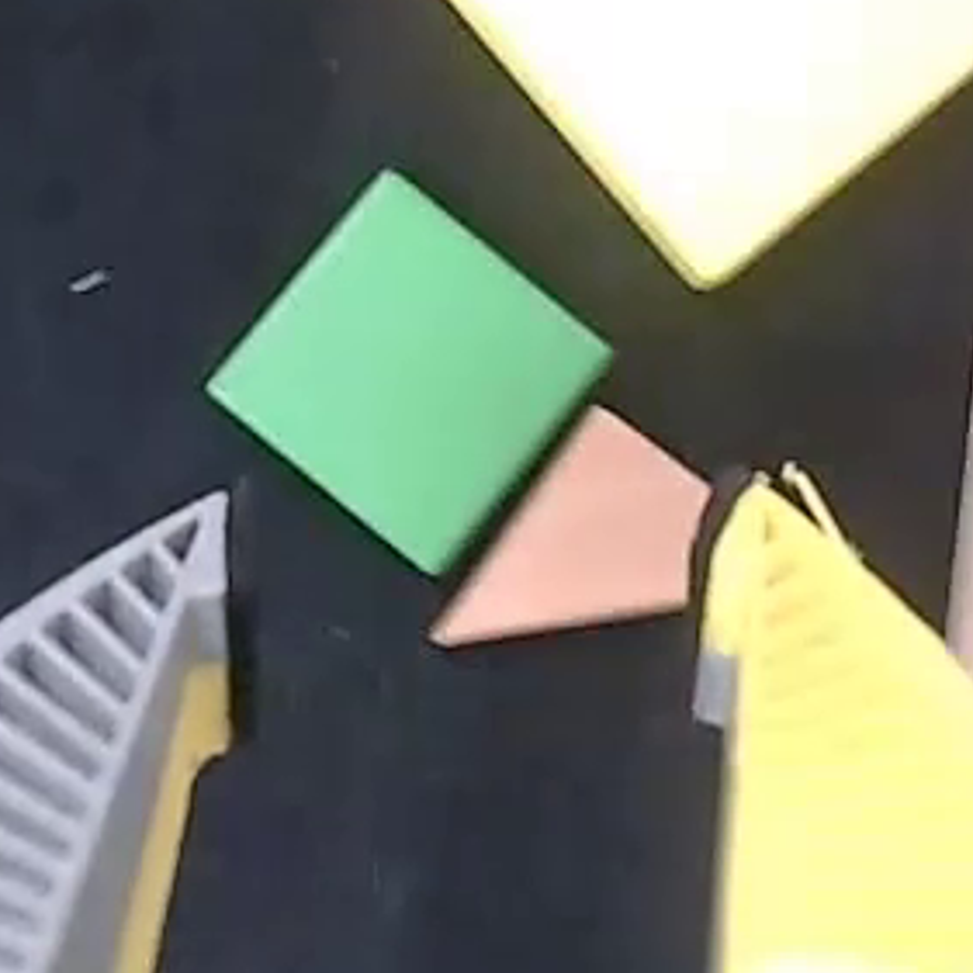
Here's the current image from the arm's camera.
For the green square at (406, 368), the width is 3.6 cm.
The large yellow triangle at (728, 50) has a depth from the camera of 19.2 cm.
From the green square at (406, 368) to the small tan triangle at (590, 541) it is 3.1 cm.
